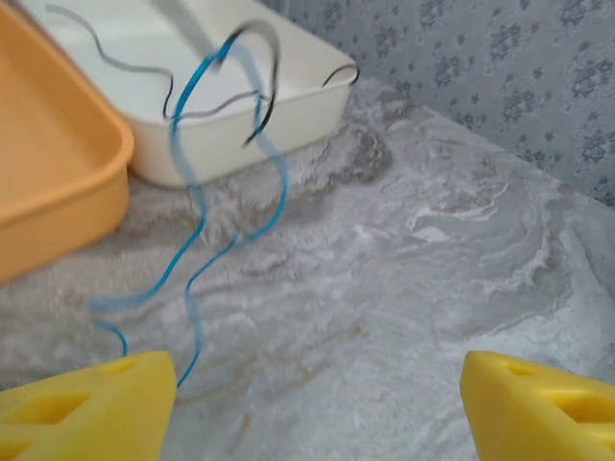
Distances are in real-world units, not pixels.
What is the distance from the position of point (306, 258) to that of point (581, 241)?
29.8 centimetres

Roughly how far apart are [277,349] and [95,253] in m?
0.153

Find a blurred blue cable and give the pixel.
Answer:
(193, 278)

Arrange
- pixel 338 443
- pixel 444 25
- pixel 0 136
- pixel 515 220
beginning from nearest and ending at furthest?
pixel 338 443 < pixel 0 136 < pixel 515 220 < pixel 444 25

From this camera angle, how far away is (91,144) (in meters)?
0.318

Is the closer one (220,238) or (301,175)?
(220,238)

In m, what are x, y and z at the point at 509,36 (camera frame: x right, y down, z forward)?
(0.262, -0.259, 0.494)

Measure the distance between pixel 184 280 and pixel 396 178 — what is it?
246 millimetres

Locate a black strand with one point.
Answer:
(273, 102)

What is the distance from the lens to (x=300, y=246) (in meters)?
0.318

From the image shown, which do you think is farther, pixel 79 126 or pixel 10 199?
pixel 79 126

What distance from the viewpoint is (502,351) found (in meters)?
0.281

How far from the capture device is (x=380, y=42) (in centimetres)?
61.9

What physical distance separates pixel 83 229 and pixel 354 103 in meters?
0.373

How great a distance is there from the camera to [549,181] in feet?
1.512

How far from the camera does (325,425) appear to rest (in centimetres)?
22.5

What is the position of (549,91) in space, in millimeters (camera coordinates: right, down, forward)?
(314, -185, 494)

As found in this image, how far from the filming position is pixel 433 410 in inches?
9.54

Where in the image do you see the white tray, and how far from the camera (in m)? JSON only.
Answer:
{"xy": [241, 126], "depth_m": 0.317}

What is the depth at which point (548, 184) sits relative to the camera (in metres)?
0.455
